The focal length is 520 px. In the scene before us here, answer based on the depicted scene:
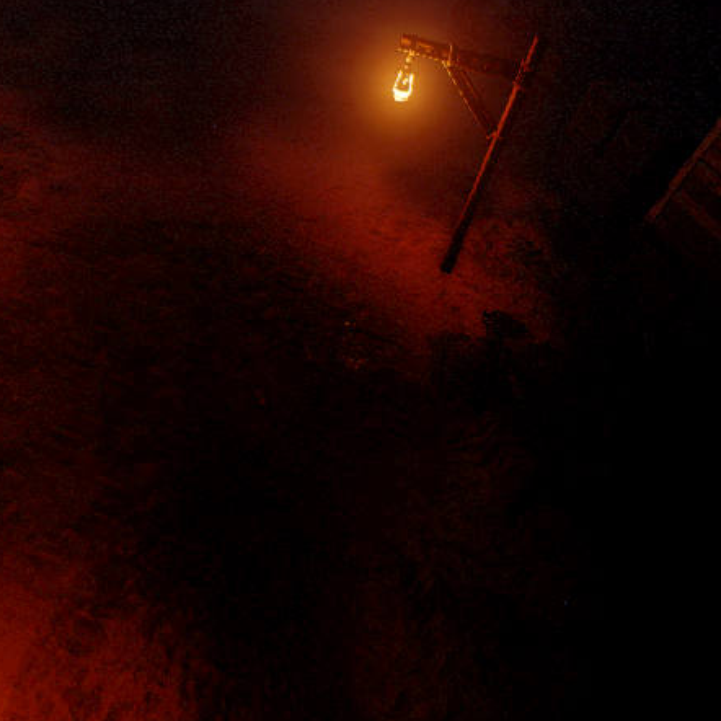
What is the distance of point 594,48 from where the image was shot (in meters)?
12.2

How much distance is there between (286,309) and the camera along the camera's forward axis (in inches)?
300

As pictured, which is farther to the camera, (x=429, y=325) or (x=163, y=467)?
(x=429, y=325)

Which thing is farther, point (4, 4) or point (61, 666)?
point (4, 4)

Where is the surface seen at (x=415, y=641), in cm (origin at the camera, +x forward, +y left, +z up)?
(503, -53, -280)

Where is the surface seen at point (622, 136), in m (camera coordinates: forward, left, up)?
(9.99, -4.65, 3.97)

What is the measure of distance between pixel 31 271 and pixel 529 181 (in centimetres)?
934

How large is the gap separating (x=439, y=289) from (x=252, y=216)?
3.34 metres

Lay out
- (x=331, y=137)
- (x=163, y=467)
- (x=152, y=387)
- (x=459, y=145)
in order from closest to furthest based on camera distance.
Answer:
(x=163, y=467)
(x=152, y=387)
(x=331, y=137)
(x=459, y=145)

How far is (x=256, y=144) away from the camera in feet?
33.7

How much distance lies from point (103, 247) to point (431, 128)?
7641mm

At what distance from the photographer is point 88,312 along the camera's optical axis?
271 inches

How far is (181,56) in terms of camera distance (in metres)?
12.0

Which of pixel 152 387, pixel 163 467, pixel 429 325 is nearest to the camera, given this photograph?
pixel 163 467

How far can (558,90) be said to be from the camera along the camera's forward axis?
1218 cm

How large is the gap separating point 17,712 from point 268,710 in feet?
6.89

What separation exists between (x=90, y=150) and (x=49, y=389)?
517 cm

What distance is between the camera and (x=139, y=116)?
10.1 m

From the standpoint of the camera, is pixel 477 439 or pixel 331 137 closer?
pixel 477 439

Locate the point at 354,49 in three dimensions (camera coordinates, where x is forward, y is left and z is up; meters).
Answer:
(13.89, 0.20, 7.83)

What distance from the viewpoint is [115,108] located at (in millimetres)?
10134

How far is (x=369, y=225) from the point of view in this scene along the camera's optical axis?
9269 mm

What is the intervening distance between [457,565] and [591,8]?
1323 cm
